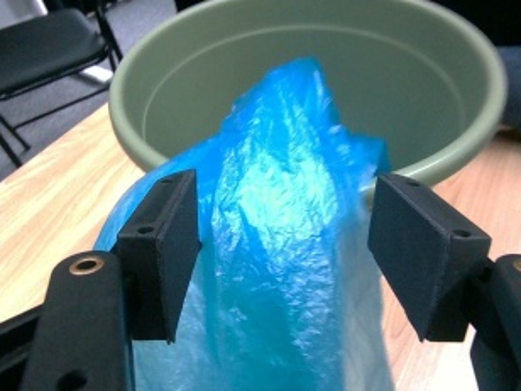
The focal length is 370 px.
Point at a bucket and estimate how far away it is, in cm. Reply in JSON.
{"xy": [411, 66], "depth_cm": 26.1}
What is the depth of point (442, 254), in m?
0.07
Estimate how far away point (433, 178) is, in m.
0.15
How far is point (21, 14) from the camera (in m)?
1.65
